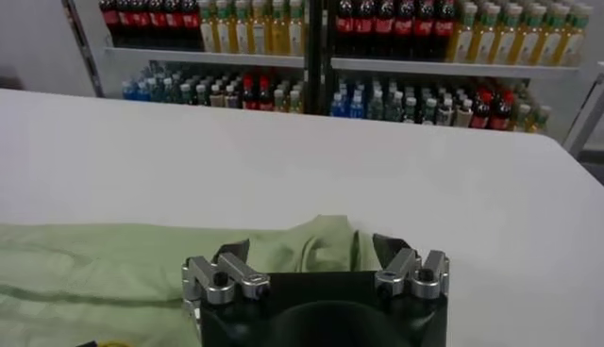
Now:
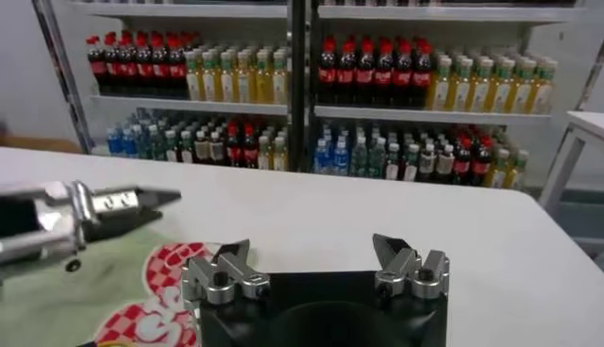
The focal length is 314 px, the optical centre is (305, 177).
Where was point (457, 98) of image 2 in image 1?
[480, 49]
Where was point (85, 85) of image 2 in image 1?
[98, 36]
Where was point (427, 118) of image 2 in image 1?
[448, 71]
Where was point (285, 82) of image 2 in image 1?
[301, 32]
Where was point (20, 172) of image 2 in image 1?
[52, 113]
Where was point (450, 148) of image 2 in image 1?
[469, 103]
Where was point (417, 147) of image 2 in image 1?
[435, 102]
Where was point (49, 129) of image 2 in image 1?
[63, 85]
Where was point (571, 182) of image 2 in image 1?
[591, 141]
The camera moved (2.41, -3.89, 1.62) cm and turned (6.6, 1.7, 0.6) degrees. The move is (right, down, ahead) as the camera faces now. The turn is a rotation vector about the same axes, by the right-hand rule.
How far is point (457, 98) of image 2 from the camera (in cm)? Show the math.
Match in image 1: (480, 49)
Lens distortion: small
With the camera's turn undone = (480, 49) rotated by (-6.6, -1.7, -0.6) degrees = (460, 89)
Disparity in y = 89 − 98 = -9 px, too small to triangulate
Depth ≈ 116.9 cm
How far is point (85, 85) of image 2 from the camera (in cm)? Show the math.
Match in image 1: (98, 36)
Lens distortion: small
With the camera's turn undone = (98, 36) rotated by (-6.6, -1.7, -0.6) degrees = (93, 77)
Disparity in x = 93 − 85 = 8 px, too small to triangulate
Depth ≈ 200.1 cm
